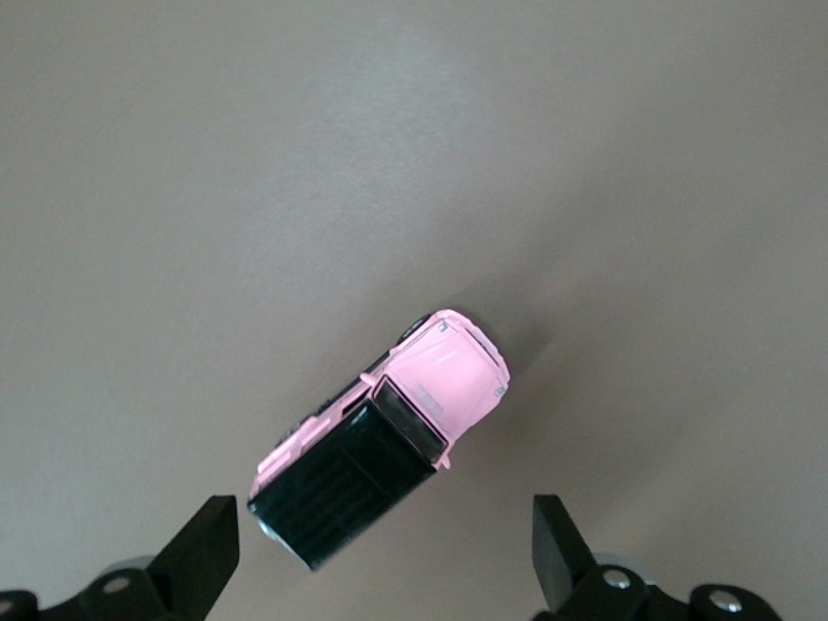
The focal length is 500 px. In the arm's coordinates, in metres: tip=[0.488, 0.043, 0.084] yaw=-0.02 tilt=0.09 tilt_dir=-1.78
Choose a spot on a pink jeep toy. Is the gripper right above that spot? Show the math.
Pink jeep toy: pixel (444, 378)
Spot straight below the gripper: (394, 448)
Gap right in the image: about 0.022 m
Gap up in the image: about 0.023 m
Image right, in the arm's axes = (cos(yaw), sin(yaw)) = (cos(-0.02), sin(-0.02)) = (1.000, -0.020)
Image up, in the arm's axes = (-sin(yaw), cos(yaw)) = (0.020, 1.000)
Move = gap right * image right + gap up * image up = 0.022 * (1.000, -0.020) + 0.023 * (0.020, 1.000) = (0.022, 0.023) m
Target = tip + move = (0.488, 0.043) + (0.022, 0.023) = (0.510, 0.066) m
Distance to move = sqrt(0.022^2 + 0.023^2) = 0.032 m
Lined up (within 0.02 m)? 0.032 >= 0.02, so no
